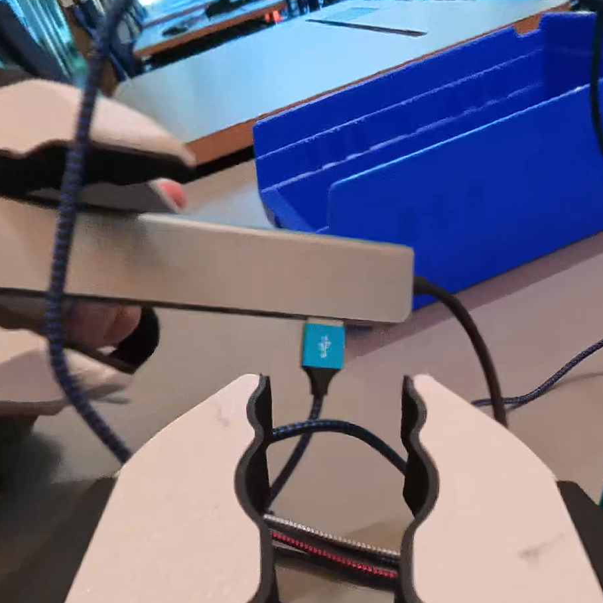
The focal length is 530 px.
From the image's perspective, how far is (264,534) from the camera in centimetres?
7.7

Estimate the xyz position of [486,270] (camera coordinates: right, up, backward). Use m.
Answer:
(0.126, 0.016, -0.366)

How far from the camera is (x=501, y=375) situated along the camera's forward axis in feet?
0.941

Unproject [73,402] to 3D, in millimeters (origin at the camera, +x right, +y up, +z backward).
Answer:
(-55, -27, -131)

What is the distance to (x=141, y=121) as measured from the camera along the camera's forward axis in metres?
0.148

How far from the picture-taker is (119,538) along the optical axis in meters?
0.077

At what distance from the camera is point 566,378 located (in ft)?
0.882

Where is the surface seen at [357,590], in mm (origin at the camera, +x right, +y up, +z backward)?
(23, -121, -200)

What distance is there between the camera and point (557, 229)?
366mm

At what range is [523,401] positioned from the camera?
26.3 centimetres

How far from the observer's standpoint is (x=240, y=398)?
11.4 cm

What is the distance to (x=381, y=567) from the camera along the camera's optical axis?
205 millimetres
